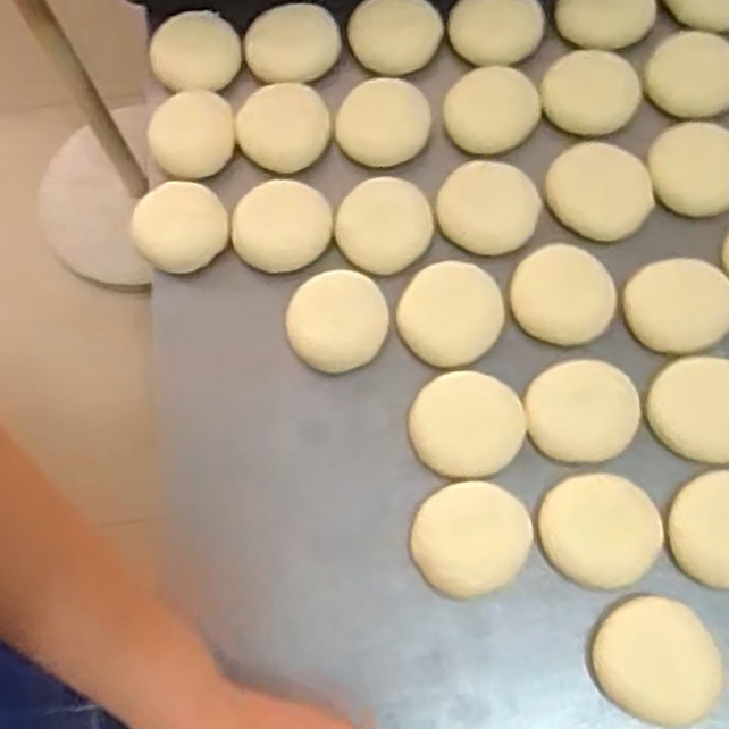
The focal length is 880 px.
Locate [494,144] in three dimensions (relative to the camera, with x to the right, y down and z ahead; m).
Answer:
(0.092, -0.156, 0.625)

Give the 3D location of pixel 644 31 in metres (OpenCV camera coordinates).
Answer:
(0.203, -0.241, 0.637)

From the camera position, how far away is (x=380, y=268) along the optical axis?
23.48 inches

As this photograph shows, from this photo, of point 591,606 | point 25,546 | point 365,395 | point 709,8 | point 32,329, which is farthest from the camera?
point 32,329

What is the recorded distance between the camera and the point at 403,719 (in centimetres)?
50.1

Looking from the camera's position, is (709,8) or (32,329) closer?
(709,8)

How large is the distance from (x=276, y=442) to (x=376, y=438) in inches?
2.61

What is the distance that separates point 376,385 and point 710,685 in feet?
0.845

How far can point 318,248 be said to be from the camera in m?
0.600

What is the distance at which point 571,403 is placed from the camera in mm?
532

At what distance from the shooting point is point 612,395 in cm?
52.6

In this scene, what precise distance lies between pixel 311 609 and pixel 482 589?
10.6 cm

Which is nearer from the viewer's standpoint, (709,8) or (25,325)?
(709,8)

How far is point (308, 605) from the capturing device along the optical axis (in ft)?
1.771

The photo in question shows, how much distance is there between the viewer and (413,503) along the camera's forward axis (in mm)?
541

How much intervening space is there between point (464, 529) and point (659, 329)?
0.592ft

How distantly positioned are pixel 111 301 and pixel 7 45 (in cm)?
73.1

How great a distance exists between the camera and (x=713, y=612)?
1.652 feet

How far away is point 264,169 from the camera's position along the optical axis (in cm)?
62.7

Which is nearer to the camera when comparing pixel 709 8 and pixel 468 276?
pixel 468 276

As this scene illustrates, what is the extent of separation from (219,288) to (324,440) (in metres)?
0.133

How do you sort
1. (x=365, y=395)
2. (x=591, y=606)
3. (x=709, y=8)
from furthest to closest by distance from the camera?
(x=709, y=8), (x=365, y=395), (x=591, y=606)

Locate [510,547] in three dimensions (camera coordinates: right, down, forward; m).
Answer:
(0.084, 0.105, 0.506)
